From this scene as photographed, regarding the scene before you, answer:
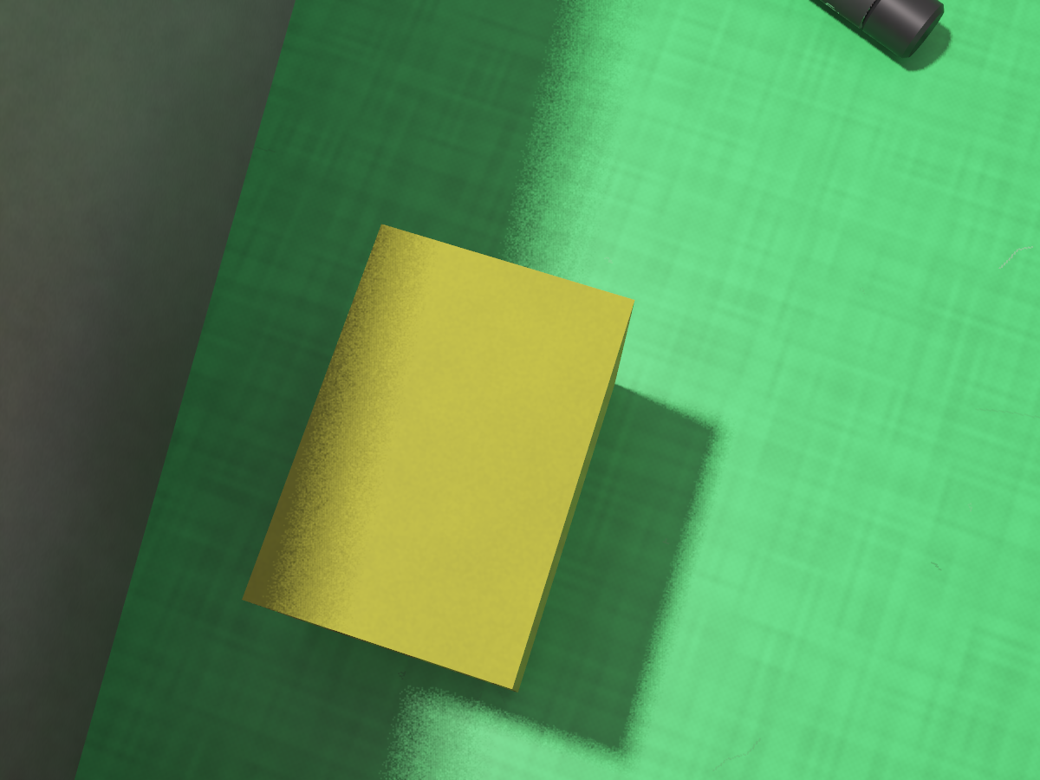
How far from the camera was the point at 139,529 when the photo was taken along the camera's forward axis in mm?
238

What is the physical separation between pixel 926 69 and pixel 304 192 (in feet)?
0.435

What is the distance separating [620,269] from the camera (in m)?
0.252

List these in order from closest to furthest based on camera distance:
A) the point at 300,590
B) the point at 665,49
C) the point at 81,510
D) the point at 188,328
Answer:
the point at 300,590 < the point at 81,510 < the point at 188,328 < the point at 665,49

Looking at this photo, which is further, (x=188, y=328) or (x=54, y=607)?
(x=188, y=328)

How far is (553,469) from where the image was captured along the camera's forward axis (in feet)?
0.621

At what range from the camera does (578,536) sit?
0.239 meters

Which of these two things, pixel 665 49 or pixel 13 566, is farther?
pixel 665 49

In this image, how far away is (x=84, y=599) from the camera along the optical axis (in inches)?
8.55

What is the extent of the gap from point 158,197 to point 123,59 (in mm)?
30

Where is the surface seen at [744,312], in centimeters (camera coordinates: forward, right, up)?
(25.0, 4.5, 1.6)

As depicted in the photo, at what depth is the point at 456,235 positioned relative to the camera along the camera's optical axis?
255mm

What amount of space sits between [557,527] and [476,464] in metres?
0.016

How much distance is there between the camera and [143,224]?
0.210m

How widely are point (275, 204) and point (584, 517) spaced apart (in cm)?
9.0

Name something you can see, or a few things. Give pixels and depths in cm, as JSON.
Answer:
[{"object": "block", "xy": [445, 457], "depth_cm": 19.0}]

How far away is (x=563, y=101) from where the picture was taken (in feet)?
0.858

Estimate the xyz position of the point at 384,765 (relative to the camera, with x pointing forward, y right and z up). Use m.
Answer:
(0.230, -0.025, -0.069)
